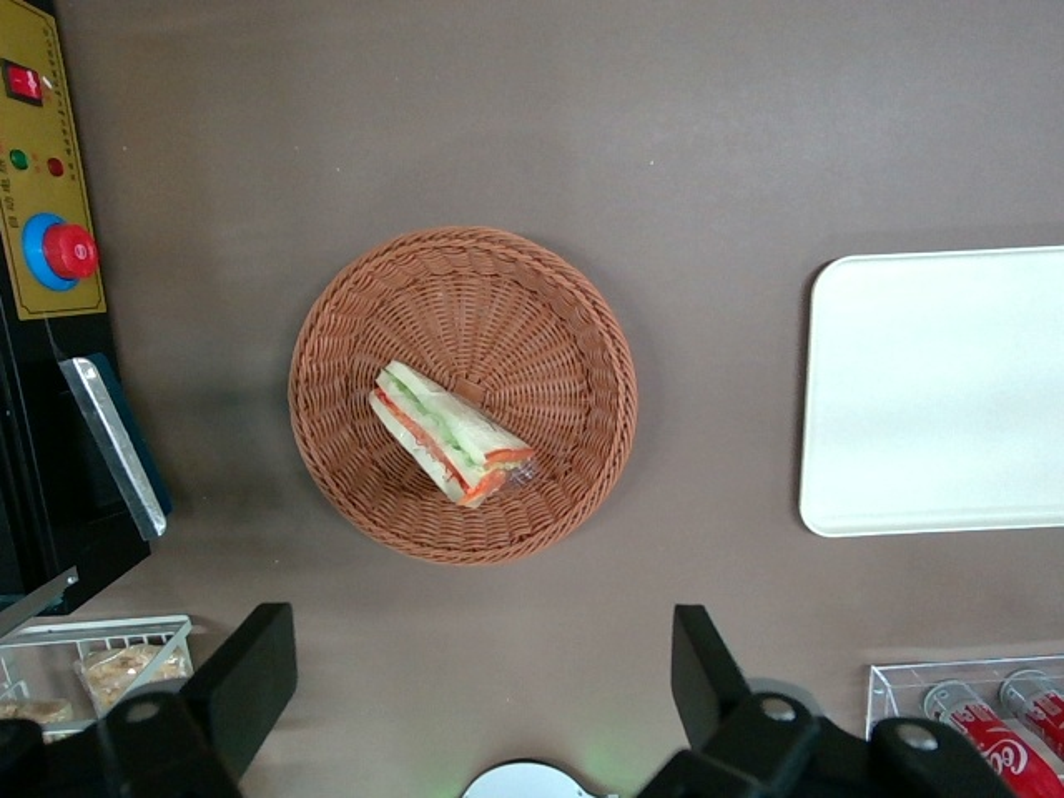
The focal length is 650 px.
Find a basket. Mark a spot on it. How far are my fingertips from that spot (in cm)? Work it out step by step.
Where the fingertips would meet: at (488, 614), depth: about 16.3 cm
Basket: at (574, 325), depth: about 55.2 cm
Forward = object depth - fingertip depth = 55.2 - 16.3 = 38.9 cm
Right of the fingertips: about 4.4 cm
Down from the fingertips: about -12.3 cm
Total distance = sqrt(forward^2 + right^2 + down^2) = sqrt(38.9^2 + 4.4^2 + (-12.3)^2) = 41.0 cm
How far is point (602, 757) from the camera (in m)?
0.696
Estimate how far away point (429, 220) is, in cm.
55.6
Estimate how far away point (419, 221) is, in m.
0.557
